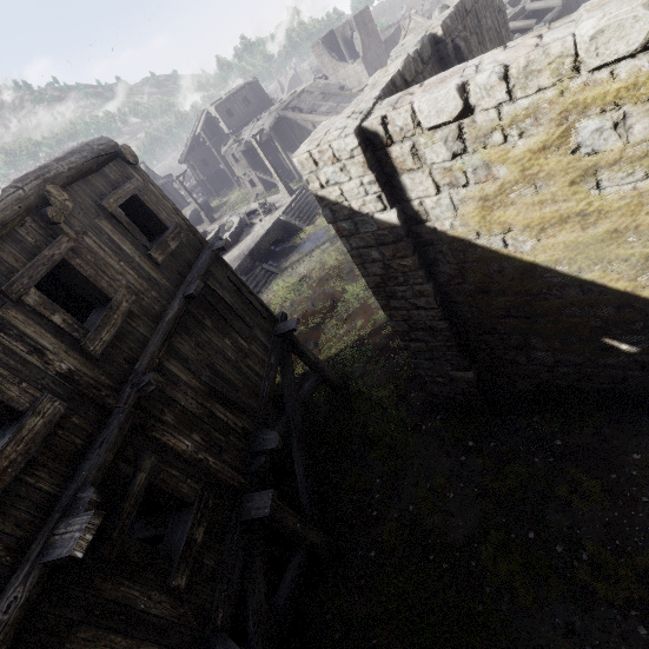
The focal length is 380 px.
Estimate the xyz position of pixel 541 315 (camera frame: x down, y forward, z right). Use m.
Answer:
(-0.18, 6.69, 3.84)

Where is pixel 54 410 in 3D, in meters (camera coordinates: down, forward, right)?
(1.05, 4.71, -3.33)

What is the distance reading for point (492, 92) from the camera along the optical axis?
441 cm

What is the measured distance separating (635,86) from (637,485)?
6.20 m

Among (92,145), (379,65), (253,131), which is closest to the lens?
(92,145)

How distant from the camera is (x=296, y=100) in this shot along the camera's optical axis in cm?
3313

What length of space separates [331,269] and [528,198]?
14606 mm

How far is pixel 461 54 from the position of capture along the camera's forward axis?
832 centimetres

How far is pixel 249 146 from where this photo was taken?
110ft

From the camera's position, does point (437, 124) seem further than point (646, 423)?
No

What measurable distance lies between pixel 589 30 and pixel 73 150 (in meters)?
7.56

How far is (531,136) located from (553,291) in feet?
8.85

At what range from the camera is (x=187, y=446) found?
6.24 m

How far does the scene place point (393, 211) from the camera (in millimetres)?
6021

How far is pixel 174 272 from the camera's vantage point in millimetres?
7546

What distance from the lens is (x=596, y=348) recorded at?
6673 millimetres

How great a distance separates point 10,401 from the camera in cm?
438

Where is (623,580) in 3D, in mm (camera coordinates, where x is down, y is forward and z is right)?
(3811, 5871, 4481)

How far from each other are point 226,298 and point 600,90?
727 cm

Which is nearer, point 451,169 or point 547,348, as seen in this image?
point 451,169

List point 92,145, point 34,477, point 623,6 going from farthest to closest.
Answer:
point 92,145 → point 34,477 → point 623,6

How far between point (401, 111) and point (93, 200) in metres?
5.25

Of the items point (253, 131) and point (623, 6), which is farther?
point (253, 131)
